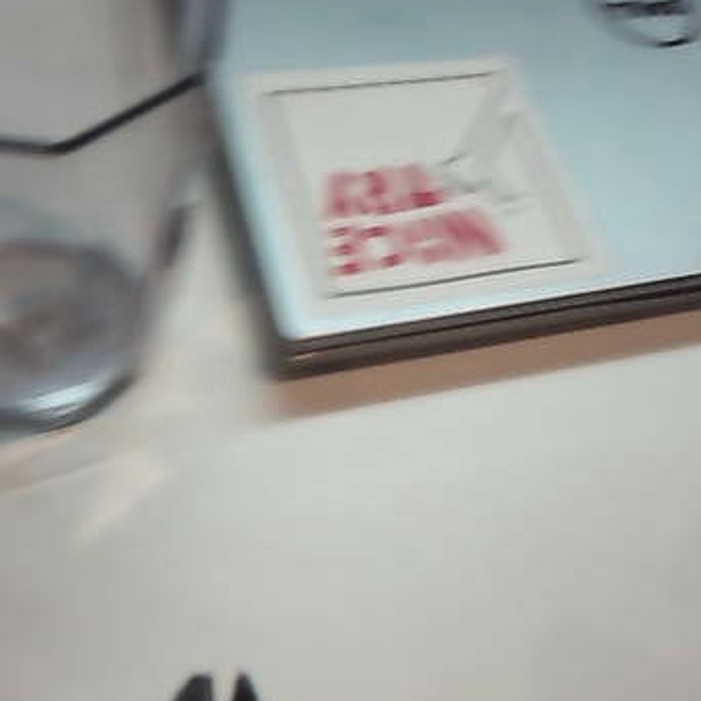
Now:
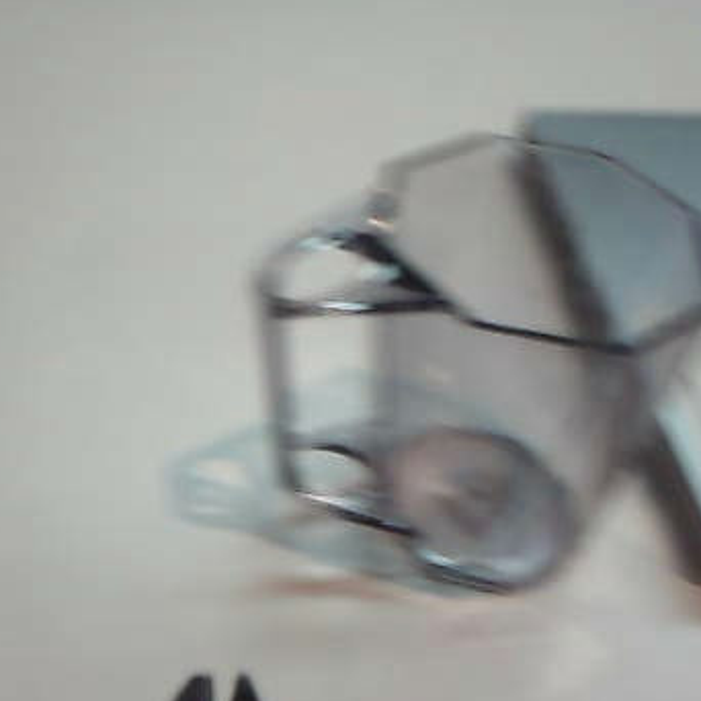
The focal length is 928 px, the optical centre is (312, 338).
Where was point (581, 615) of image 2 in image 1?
[146, 441]
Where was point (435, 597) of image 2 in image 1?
out of view
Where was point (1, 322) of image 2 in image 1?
out of view
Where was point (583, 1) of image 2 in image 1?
out of view
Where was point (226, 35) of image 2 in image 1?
out of view
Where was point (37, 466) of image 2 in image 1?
out of view
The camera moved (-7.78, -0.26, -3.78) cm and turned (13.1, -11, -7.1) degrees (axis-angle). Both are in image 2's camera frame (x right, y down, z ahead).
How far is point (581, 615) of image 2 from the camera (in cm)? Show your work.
Same point in image 1: (146, 441)
Lens distortion: small
Without the rotation = (146, 441) rotated by (-13.1, 11, 7.1) degrees = (297, 650)
Disparity in x = 297 - 581 = -284 px
Pixels from centre = 297 - 312 = -15 px
Depth = (focal length × move right - pixels from centre × move ahead) / disparity = (928 × (-7.78) - (-15) × (-3.78)) / (-284) = (-7219.84 - 56.7) / (-284) = -7276.54 / (-284) = 25.6 cm
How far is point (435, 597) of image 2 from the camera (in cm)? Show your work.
Same point in image 1: out of view, so can't triangulate
Depth by eye ≈ 26.0 cm
